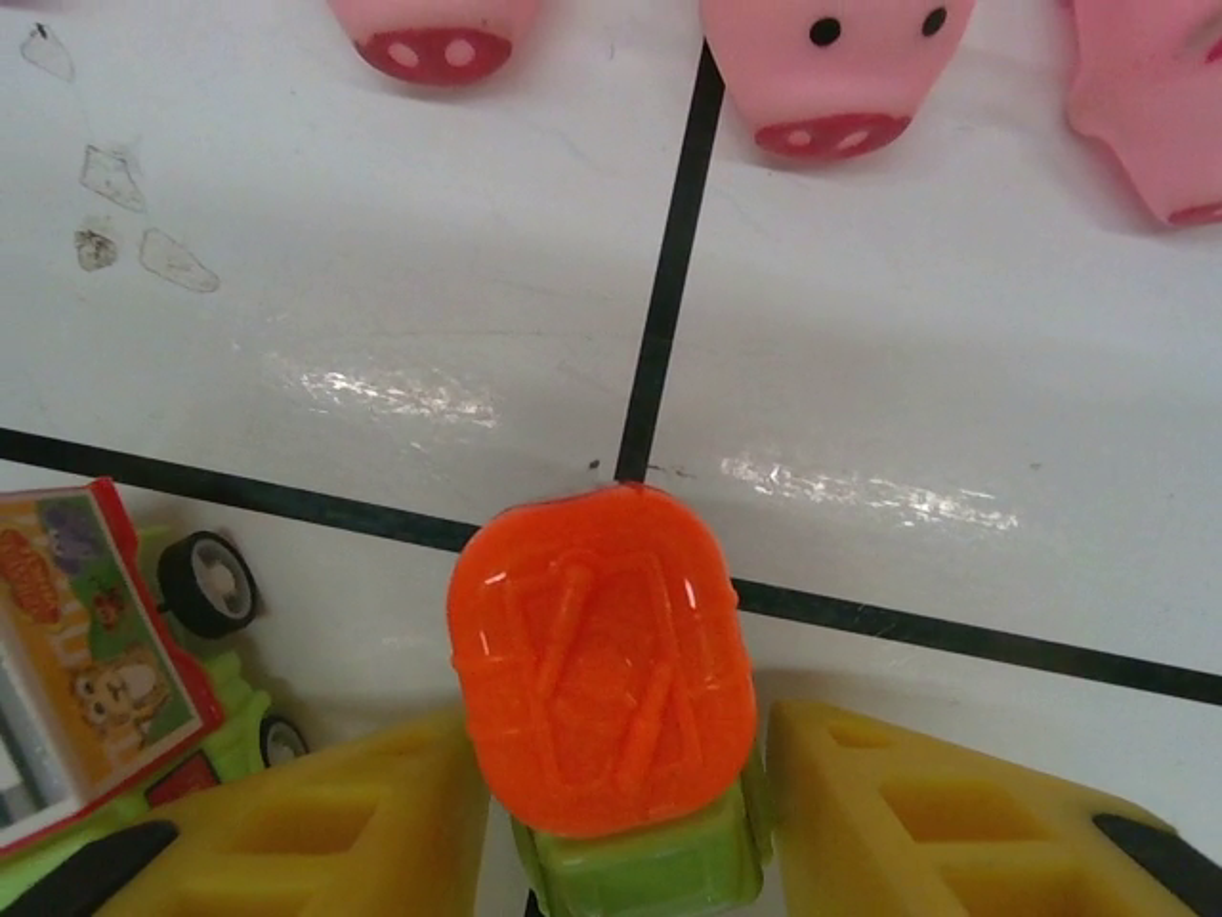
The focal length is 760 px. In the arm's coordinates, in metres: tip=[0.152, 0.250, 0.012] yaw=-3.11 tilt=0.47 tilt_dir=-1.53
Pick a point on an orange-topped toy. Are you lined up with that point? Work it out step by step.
Orange-topped toy: at (604, 667)
Going straight down, the gripper lands at: (627, 744)
Error right in the picture ≈ -0.002 m
Error up in the picture ≈ 0.016 m
Picture right, in the arm's axes = (cos(yaw), sin(yaw)) = (cos(-3.11), sin(-3.11)) = (-1.000, -0.032)
Picture up, in the arm's axes = (-sin(yaw), cos(yaw)) = (0.032, -1.000)
Move = error right × picture right + error up × picture up = -0.002 × (-1.000, -0.032) + 0.016 × (0.032, -1.000) = (0.003, -0.016) m
Goal = tip + move = (0.152, 0.250) + (0.003, -0.016) = (0.155, 0.234) m
Distance to move = √(0.003² + (-0.016)²) = 0.016 m
Lined up (within 0.02 m)? 0.016 < 0.02, so yes
